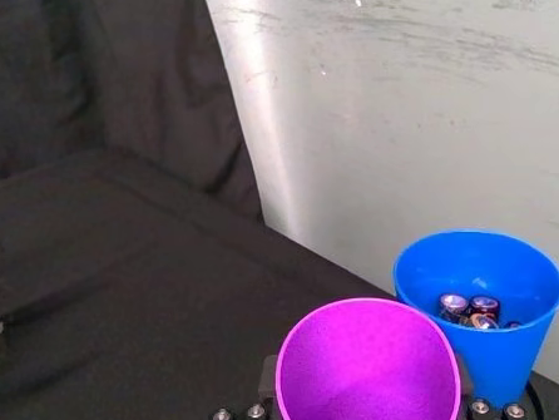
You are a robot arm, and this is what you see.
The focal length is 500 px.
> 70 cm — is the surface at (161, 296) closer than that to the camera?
Yes.
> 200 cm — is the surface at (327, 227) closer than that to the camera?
Yes.
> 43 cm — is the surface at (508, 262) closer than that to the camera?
Yes.
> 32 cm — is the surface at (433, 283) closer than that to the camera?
Yes.
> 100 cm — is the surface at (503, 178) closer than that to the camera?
Yes.
